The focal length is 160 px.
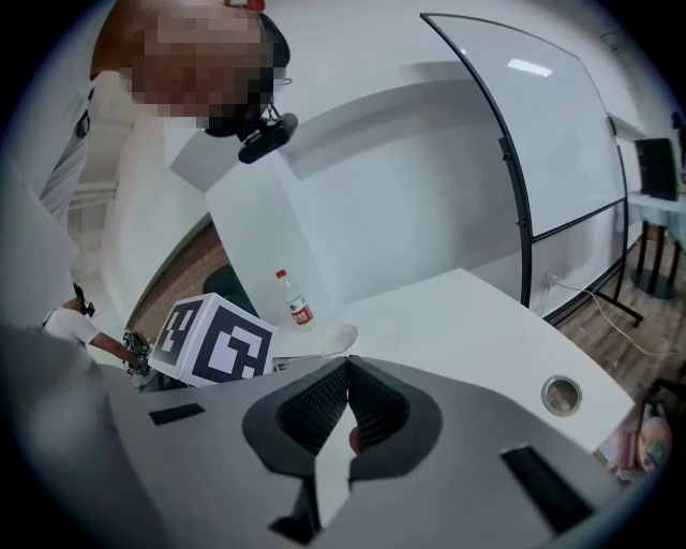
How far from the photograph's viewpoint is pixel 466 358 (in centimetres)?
22.1

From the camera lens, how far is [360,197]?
2.113 feet

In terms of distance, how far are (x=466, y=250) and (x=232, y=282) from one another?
1223 mm

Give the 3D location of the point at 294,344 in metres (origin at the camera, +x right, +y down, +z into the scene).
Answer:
(-0.163, 0.221, 0.479)

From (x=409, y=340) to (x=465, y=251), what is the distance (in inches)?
22.95

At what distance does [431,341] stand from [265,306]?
0.662 metres

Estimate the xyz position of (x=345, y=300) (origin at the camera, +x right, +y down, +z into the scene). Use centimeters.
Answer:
(0.1, 12.8, 80.6)

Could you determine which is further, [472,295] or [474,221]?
[474,221]

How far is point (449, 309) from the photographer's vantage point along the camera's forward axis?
35.5 centimetres

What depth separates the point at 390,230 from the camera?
2.196 feet

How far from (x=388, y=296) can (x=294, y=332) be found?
0.361m

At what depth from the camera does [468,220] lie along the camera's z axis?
0.601m

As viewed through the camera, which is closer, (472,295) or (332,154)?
(472,295)

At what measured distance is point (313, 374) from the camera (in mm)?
81

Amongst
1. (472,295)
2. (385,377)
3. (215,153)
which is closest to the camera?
(385,377)

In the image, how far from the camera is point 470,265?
0.662 meters

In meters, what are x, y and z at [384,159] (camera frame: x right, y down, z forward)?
(0.160, -0.481, 0.578)

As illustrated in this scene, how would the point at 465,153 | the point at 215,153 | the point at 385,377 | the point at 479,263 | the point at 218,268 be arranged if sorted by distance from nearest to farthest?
the point at 385,377, the point at 215,153, the point at 465,153, the point at 479,263, the point at 218,268

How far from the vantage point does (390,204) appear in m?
0.635

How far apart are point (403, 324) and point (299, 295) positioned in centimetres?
32.1

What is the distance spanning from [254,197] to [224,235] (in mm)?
230

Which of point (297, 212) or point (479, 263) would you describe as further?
point (479, 263)

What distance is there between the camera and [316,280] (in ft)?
1.974
